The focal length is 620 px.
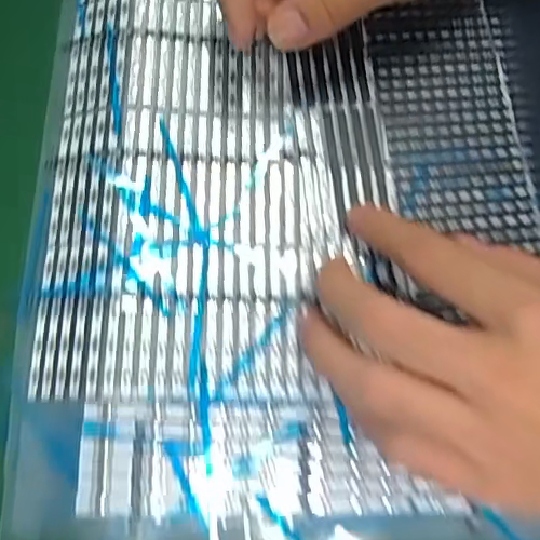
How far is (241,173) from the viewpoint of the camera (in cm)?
27.4

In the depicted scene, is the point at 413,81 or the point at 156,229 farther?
the point at 413,81

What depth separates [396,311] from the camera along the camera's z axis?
0.728 ft

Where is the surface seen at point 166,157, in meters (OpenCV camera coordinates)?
(-0.047, -0.051, 0.273)

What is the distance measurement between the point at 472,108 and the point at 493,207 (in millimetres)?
50

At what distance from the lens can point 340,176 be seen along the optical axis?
0.915ft

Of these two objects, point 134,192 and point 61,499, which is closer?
point 61,499

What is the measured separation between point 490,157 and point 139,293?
169 mm

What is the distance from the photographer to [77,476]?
0.236 metres

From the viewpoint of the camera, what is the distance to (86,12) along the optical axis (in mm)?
293

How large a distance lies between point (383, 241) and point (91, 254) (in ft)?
0.392

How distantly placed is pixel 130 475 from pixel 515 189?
8.01 inches

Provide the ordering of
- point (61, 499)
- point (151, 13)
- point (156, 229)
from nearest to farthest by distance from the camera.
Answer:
point (61, 499)
point (156, 229)
point (151, 13)

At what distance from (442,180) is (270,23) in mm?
103

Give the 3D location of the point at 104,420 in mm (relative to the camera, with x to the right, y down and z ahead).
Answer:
(-64, 57, 241)

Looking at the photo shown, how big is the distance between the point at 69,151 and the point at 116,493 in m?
0.145

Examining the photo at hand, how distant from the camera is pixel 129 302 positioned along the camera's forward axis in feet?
0.829

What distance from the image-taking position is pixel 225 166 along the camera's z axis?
27.5 cm

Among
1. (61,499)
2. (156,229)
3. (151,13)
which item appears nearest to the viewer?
(61,499)

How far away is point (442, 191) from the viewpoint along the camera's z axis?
0.915ft

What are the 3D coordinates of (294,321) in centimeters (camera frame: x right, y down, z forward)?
(0.9, 2.1, 26.2)

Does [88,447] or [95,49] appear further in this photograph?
[95,49]

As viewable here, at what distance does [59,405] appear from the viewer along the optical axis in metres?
0.242
